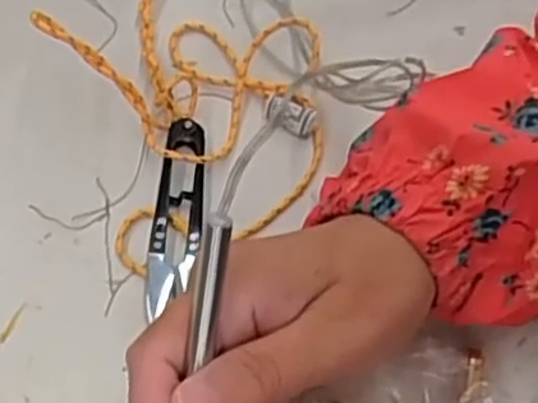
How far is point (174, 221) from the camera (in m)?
0.359
